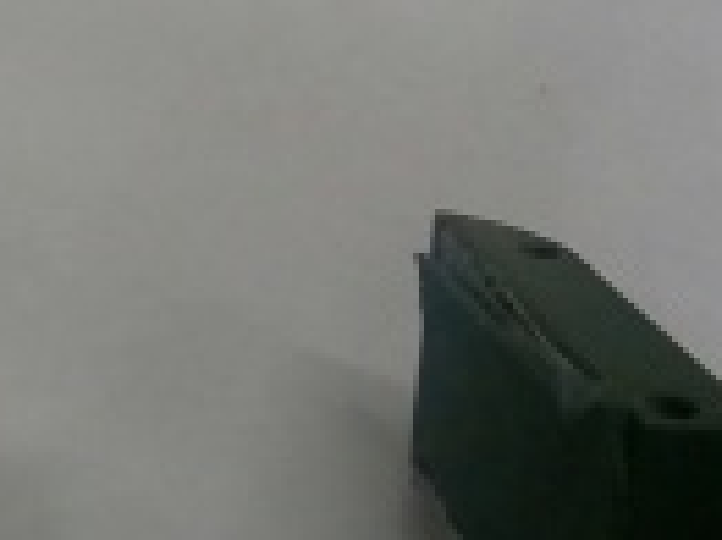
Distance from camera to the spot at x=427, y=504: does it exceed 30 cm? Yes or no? No.
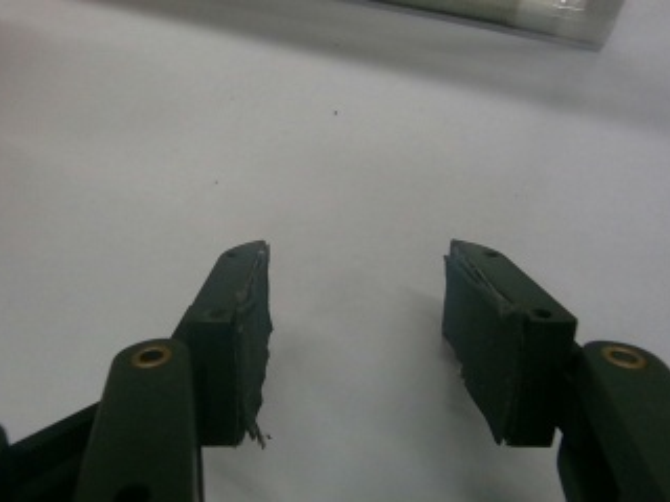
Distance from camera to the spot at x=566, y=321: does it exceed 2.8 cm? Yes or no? Yes.
